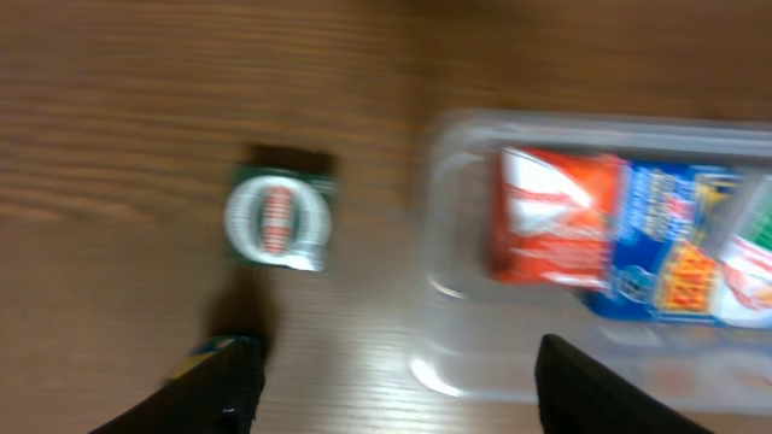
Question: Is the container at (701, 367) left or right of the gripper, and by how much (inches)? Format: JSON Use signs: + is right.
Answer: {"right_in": 9.4}

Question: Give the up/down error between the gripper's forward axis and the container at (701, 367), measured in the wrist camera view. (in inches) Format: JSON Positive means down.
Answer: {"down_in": 6.3}

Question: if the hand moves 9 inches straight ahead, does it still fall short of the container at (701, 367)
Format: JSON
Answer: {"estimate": false}

